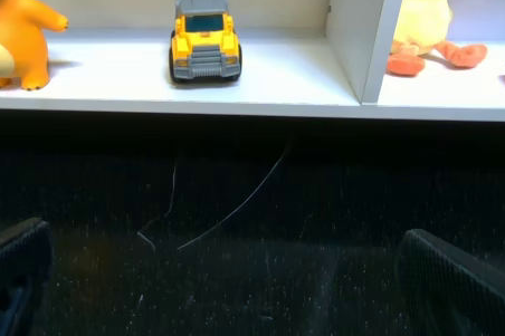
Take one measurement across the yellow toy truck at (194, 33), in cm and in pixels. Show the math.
Physical span ≈ 5.5 cm
Endpoints: (171, 34), (235, 32)
Apparent span = √((235 - 171)² + (34 - 32)²) = 64 px
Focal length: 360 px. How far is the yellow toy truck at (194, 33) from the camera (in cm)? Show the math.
Depth = focal length · physical span / apparent span = 360 · 5.5 / 64 = 30.9 cm
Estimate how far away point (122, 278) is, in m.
0.263
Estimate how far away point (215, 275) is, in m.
0.263
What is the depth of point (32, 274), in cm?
9.0
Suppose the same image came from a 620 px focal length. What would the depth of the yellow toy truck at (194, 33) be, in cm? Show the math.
Depth = focal length · physical span / apparent span = 620 · 5.5 / 64 = 53.3 cm
